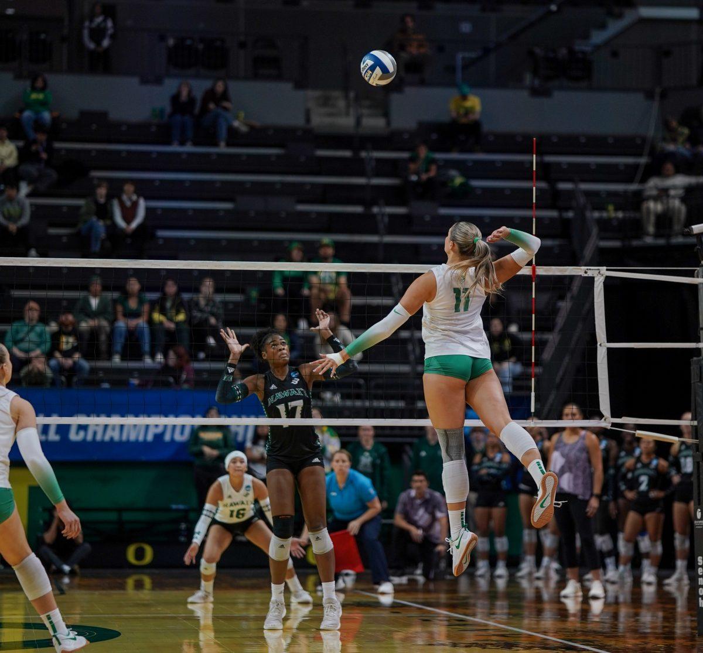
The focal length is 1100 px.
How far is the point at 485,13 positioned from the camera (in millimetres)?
24203

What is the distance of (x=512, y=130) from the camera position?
2212 centimetres

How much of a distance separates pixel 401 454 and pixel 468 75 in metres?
10.2

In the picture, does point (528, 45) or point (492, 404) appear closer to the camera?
point (492, 404)

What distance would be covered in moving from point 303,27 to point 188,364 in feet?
35.7

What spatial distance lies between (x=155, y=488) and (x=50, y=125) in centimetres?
743

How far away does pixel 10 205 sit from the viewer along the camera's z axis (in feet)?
57.1

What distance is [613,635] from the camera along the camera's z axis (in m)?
8.95

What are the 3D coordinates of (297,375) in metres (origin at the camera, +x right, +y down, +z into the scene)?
(-0.44, 0.40, 9.02)

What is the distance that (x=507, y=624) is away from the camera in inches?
375

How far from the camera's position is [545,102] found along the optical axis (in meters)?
22.3

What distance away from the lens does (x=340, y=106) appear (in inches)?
888

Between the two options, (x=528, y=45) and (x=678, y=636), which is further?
(x=528, y=45)

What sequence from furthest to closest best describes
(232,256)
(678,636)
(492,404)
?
(232,256) → (678,636) → (492,404)

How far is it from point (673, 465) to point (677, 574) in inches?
55.6

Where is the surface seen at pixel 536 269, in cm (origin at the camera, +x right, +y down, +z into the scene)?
(142, -44, 845)

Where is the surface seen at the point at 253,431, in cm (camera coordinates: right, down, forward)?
(-137, 148, 1540)

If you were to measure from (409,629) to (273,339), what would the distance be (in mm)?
2682

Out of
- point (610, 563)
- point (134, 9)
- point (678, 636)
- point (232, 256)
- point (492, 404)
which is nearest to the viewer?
point (492, 404)

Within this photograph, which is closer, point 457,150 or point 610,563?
point 610,563

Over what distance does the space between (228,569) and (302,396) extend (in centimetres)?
711

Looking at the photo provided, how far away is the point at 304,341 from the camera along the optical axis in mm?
16281

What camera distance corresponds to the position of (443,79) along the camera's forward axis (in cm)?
2316
